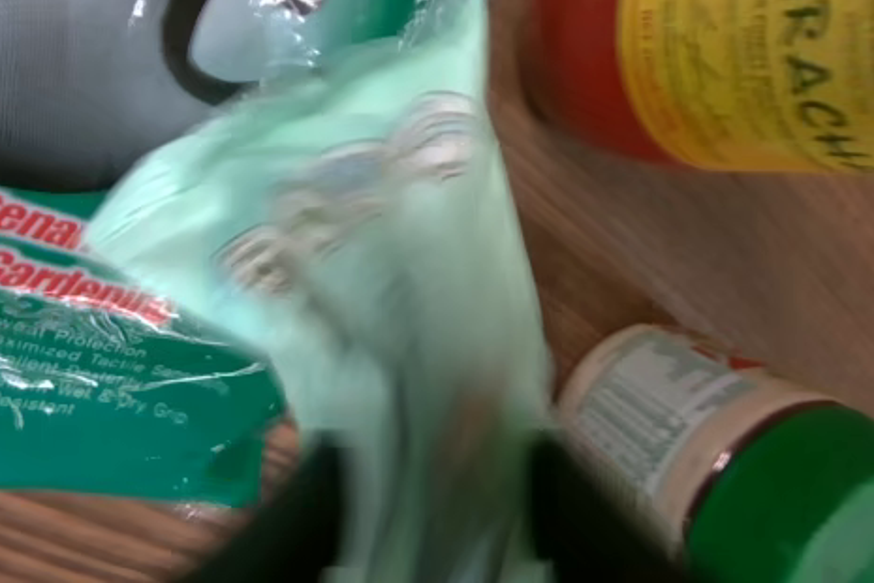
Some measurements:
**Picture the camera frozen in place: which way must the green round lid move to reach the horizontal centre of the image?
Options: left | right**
left

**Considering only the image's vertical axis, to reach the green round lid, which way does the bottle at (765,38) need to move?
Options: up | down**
down

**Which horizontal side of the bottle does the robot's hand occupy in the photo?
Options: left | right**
left

